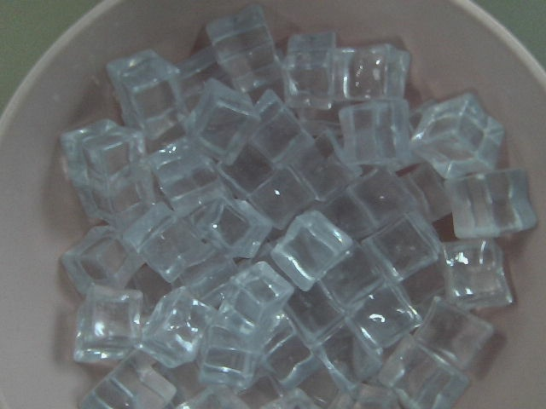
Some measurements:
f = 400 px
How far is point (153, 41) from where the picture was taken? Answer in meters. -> Approximately 0.144 m.
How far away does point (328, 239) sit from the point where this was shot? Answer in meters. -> Roughly 0.157 m from the viewpoint.
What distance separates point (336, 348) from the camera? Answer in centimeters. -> I'd say 16.3 cm.
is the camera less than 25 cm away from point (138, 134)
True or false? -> True.
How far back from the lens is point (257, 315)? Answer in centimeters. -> 15.9 cm from the camera.
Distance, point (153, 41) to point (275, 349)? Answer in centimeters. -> Looks like 12.8 cm.
